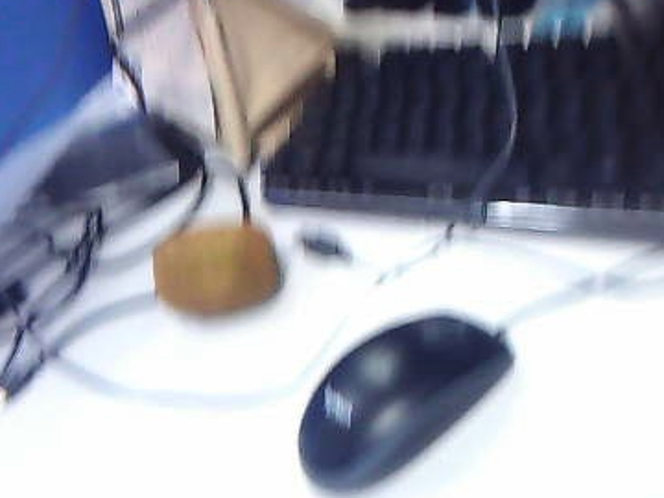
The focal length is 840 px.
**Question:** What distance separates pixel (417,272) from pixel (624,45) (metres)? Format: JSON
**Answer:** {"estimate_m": 0.167}

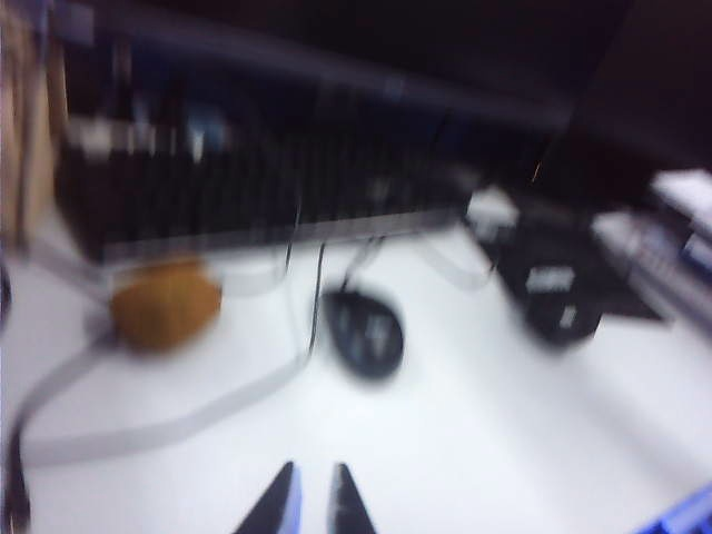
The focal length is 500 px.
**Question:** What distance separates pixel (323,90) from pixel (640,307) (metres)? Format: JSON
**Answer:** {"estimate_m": 0.490}

